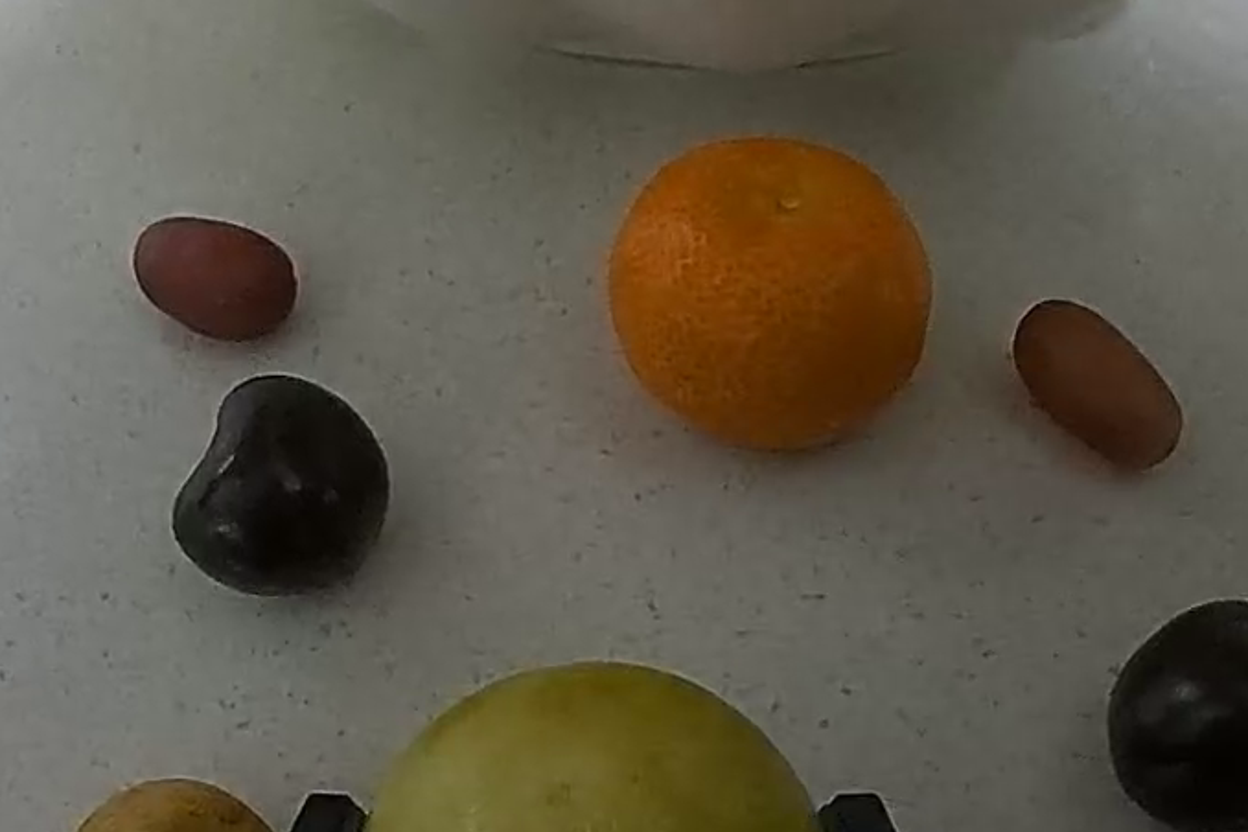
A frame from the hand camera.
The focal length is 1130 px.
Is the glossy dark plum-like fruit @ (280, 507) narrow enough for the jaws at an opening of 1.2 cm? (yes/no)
no
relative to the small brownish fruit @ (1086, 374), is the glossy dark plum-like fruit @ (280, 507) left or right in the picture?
left
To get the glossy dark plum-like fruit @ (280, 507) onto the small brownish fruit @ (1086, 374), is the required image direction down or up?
up
